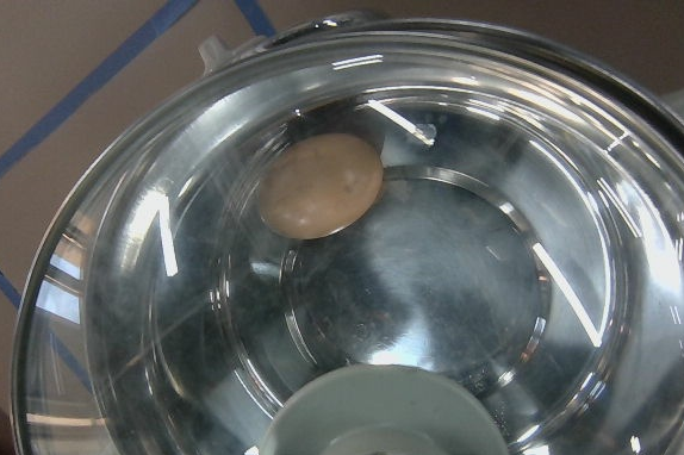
The egg located at column 321, row 185 is approximately 0.058 metres in width.
In the real scene, the lid located at column 528, row 261 and the egg located at column 321, row 185 are separated by 0.109 metres, point to point.
The egg located at column 321, row 185 sits 0.234 metres from the camera.
The camera is separated from the lid located at column 528, row 261 by 0.267 metres.
